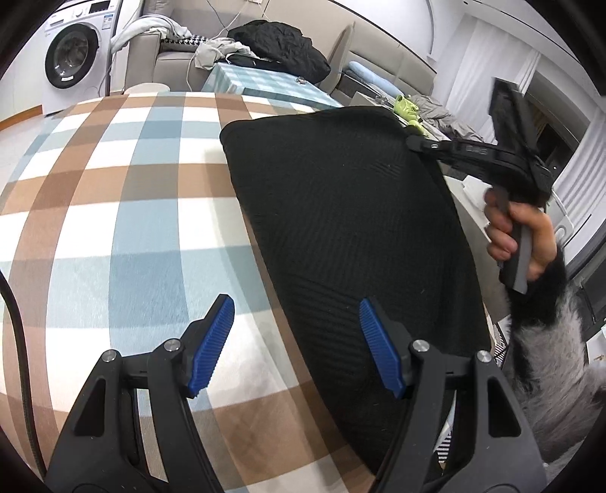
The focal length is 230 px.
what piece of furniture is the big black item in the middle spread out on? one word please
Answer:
table
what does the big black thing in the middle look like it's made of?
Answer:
it looks like a soft, finely ribbed fabric.
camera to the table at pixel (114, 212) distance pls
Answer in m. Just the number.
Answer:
0.170
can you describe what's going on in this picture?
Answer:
a large black piece of fabric is lying across a table with a brown, blue and white checked covering, and a hand on the right is holding a black gripper tool near its edge. two dark gripper fingers with blue pads reach in from the bottom. behind that there's a sofa with clothes piled around it and a white washing machine on the left.
